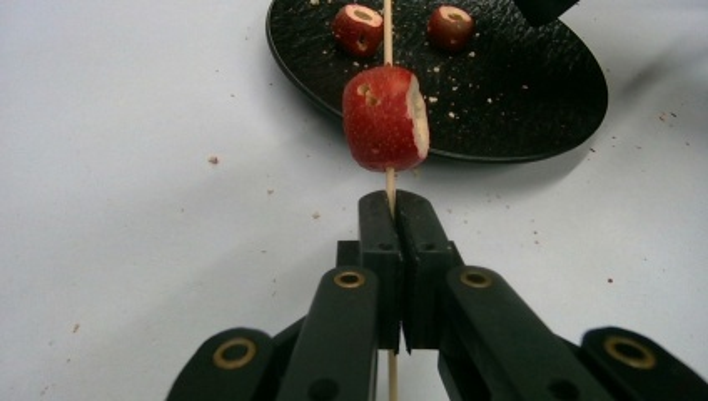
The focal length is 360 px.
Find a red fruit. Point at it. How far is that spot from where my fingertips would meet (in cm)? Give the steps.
Where the fingertips would meet: pixel (385, 224), depth ≈ 11.4 cm
Red fruit: pixel (381, 97), depth ≈ 8.2 cm
Forward = object depth − fingertip depth = 8.2 − 11.4 = -3.2 cm
Right of the fingertips ≈ -0.3 cm
Down from the fingertips ≈ -3.1 cm
Distance = √(forward² + right² + down²) = √((-3.2)² + (-0.3)² + (-3.1)²) = 4.5 cm
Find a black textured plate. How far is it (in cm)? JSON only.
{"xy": [515, 94], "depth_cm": 21.8}
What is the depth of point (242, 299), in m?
0.135
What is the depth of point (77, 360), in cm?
11.6
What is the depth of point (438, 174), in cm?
18.5
